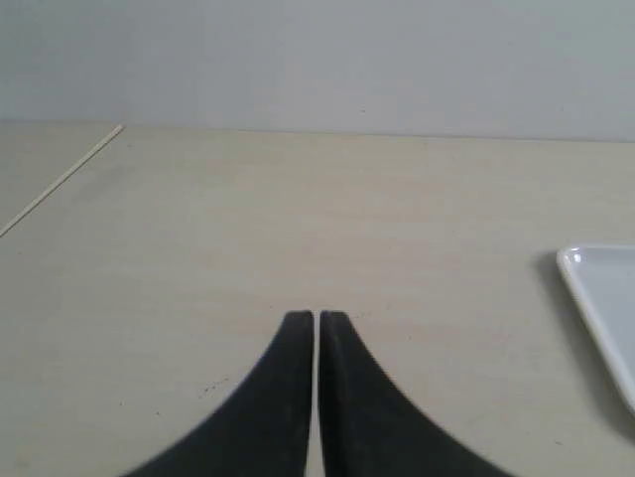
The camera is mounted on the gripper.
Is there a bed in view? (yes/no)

No.

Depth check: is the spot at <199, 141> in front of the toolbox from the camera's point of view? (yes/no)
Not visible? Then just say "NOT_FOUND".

NOT_FOUND

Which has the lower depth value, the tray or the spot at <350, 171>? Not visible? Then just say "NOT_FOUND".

The tray.

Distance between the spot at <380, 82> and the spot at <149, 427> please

47.9 centimetres.

